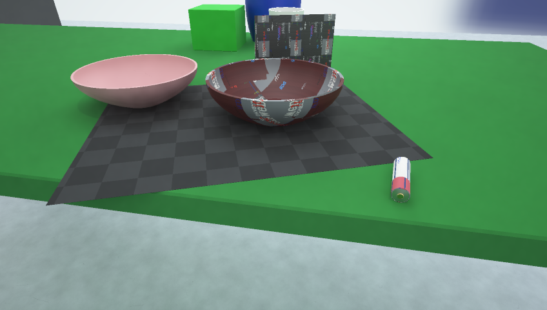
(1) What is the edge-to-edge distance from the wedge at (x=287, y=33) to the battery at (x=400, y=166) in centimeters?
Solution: 28 cm
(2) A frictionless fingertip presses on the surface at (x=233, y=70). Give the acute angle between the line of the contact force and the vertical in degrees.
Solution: 73 degrees
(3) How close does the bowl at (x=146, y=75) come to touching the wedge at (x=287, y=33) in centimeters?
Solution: 10 cm
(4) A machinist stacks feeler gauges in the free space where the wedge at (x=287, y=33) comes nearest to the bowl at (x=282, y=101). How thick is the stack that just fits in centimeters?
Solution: 5 cm
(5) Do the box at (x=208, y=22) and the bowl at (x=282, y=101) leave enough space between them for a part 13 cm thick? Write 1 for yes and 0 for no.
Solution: 1
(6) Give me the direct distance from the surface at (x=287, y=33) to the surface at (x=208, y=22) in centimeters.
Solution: 25 cm
